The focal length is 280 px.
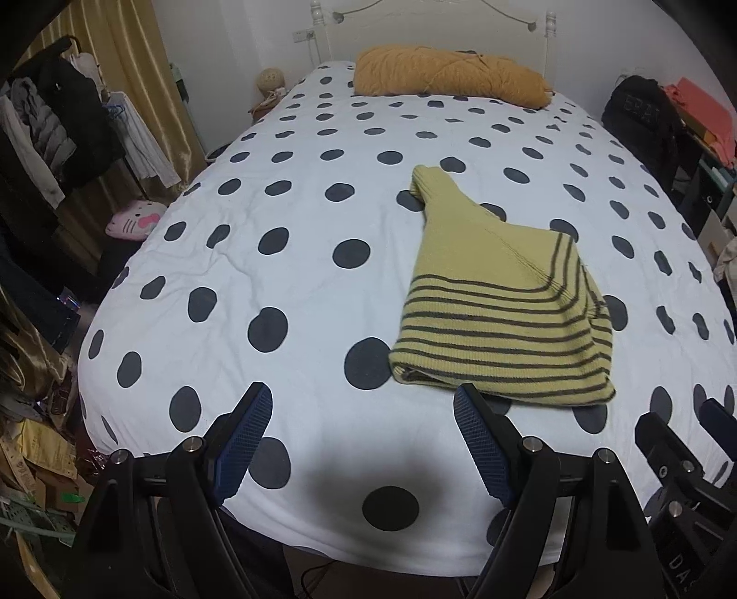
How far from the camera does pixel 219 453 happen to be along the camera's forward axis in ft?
0.235

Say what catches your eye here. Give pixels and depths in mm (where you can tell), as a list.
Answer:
- bed [286, 257]: 434 mm
- white headboard [438, 27]
- pink plush [134, 221]: 1057 mm

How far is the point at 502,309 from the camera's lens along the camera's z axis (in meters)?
0.286

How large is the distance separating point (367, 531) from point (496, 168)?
0.676m

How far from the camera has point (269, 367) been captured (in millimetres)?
335

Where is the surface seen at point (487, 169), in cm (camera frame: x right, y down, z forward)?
(26.9, -29.9, 52.0)

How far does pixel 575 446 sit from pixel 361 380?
269 millimetres

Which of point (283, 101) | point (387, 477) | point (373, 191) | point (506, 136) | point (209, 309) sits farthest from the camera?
point (283, 101)

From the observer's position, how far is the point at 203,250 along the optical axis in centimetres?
47.8

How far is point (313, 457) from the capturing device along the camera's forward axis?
10.76 inches

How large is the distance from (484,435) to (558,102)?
5.129 feet

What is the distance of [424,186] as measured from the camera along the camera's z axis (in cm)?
43.2

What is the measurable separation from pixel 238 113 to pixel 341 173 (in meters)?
1.756

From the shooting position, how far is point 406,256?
0.406 m

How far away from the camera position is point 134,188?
1.160 m

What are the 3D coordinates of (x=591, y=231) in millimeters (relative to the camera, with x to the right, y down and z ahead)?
(430, -144, 392)

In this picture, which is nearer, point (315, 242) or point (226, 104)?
point (315, 242)

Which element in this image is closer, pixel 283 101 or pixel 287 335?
pixel 287 335
